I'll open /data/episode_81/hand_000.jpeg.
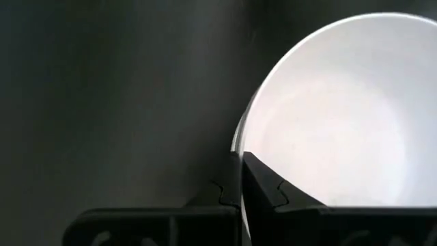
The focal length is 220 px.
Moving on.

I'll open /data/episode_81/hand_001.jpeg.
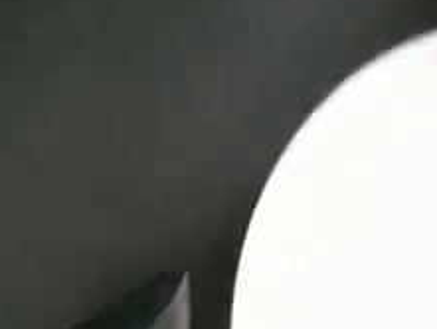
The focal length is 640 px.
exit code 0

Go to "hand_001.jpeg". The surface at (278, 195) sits 148 millimetres from the camera.
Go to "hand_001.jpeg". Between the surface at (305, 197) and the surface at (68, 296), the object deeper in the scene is the surface at (68, 296).
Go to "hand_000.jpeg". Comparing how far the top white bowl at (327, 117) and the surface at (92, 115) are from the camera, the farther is the surface at (92, 115).
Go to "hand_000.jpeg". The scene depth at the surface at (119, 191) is 211 millimetres.
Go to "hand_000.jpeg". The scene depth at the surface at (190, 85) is 229 millimetres.
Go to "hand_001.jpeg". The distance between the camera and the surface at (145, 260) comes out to 205 millimetres.
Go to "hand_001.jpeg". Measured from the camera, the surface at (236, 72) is 221 millimetres away.
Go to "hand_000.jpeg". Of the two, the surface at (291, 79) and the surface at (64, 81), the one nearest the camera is the surface at (291, 79).
